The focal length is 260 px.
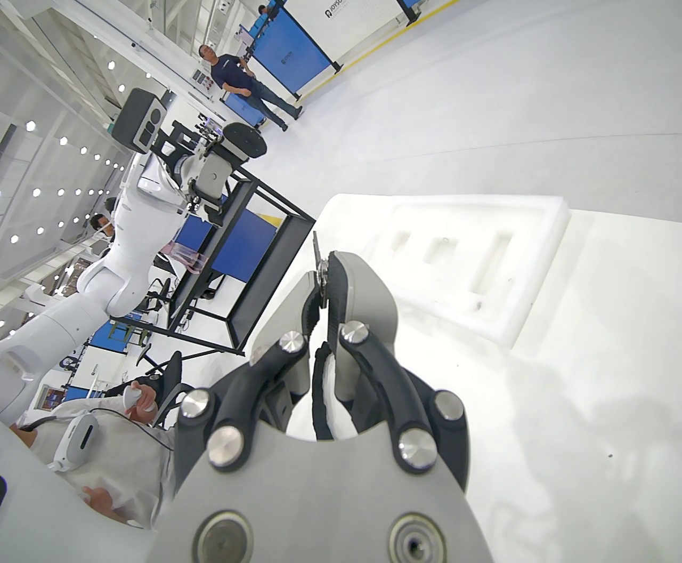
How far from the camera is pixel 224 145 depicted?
335 millimetres

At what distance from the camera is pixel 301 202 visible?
248.8cm

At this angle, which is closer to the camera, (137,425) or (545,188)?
(137,425)

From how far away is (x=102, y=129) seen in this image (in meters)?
5.095

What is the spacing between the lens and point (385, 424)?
0.064m

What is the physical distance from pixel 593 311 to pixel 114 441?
1198 mm

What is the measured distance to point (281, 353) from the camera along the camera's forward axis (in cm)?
8.1

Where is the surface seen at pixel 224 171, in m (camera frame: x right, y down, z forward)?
(-0.151, -0.135, 0.357)

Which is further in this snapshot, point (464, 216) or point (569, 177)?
point (569, 177)

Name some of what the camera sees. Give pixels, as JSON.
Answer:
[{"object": "key", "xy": [318, 253]}]

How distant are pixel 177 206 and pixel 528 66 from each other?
1801mm

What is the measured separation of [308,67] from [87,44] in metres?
3.560

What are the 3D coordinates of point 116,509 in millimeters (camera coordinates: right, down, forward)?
(-611, 698, 639)

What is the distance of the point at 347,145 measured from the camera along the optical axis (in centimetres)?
232.4

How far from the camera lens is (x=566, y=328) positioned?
0.283 m

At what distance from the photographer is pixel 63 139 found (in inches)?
179.55

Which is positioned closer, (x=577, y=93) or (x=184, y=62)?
(x=577, y=93)

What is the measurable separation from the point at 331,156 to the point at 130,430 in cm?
243.9
